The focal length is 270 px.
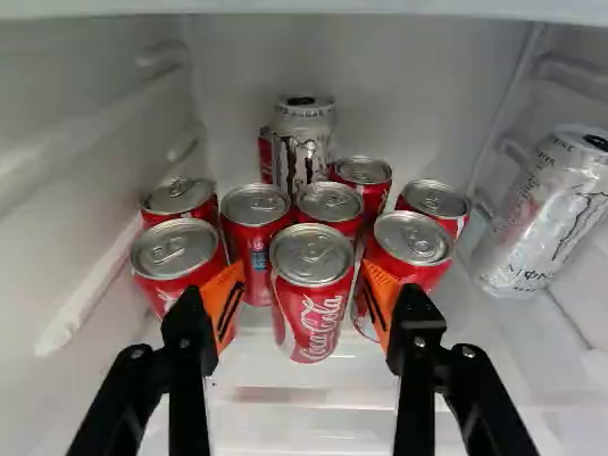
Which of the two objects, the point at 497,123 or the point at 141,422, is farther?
the point at 497,123

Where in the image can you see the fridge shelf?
(506, 331)

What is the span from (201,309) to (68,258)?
10.0 cm

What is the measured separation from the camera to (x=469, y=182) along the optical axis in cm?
38.1

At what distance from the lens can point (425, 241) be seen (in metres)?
0.19

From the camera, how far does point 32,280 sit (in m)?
0.14

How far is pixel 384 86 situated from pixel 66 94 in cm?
29.4

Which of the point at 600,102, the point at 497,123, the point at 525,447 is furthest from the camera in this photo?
the point at 497,123

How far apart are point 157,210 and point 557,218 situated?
0.30 meters

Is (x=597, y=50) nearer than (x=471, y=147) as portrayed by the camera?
Yes

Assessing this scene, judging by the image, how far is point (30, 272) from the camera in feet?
0.45

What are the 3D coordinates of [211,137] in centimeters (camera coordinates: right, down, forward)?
(-11.9, -11.8, 34.7)

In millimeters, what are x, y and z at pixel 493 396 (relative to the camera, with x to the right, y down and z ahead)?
(69, 61, 99)

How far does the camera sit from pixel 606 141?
18.7 cm

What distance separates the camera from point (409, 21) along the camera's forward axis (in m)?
0.27

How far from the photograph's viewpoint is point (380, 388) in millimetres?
214

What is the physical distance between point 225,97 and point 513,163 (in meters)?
0.35

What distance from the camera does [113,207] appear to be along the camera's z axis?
19.2 cm
